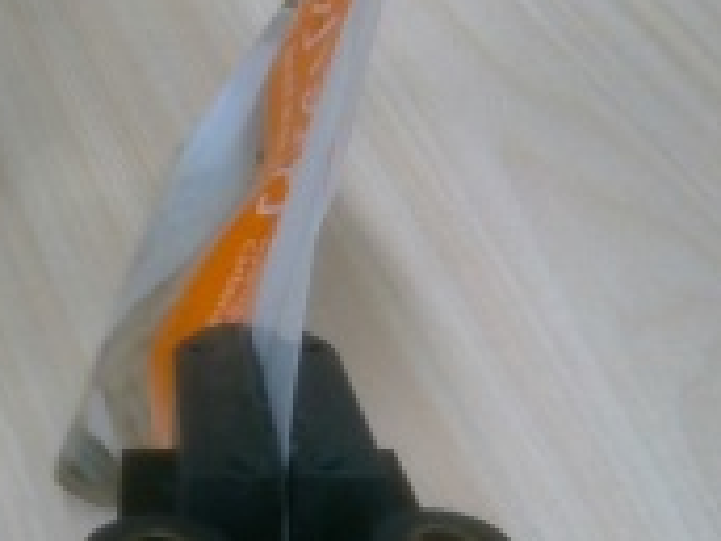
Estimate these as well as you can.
For the log: distance between the surface at x=253, y=408 and the surface at x=572, y=283? Measure in cm. Answer in a sentence.

The distance from the surface at x=253, y=408 to the surface at x=572, y=283 is 17.6cm.

Let me know the depth of the surface at x=630, y=203. Measure in cm. Answer in a sentence.

The distance between the lens and the surface at x=630, y=203 is 26.3cm.

Please compare the surface at x=253, y=408 and the surface at x=18, y=182 and say which is nearer to the camera. Answer in a sentence.

Between the surface at x=253, y=408 and the surface at x=18, y=182, the one more in the foreground is the surface at x=253, y=408.

In this photo, does the surface at x=56, y=308 lie less than 10cm from the point the shot was taken from? (yes/no)

No

depth of the surface at x=572, y=283
Measure in cm. Answer in a sentence.

The image puts the surface at x=572, y=283 at a depth of 25.7cm.

the depth at the surface at x=479, y=186? Measure in cm. Answer in a sentence.

The distance from the camera to the surface at x=479, y=186 is 27.0cm.

